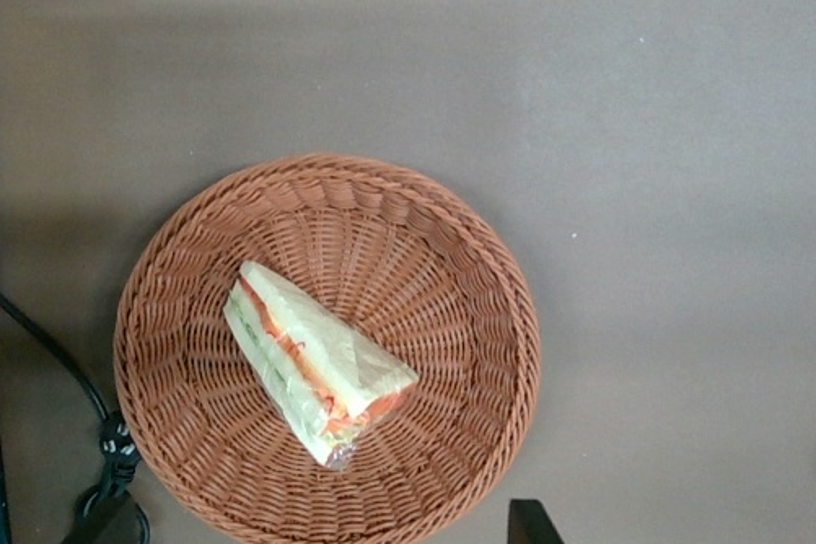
Q1. left or right: the sandwich position relative to gripper in the image?
A1. Left

Q2. Right or left — which way should the gripper go to line up with the basket seen at (468, 443)?
A2. Right

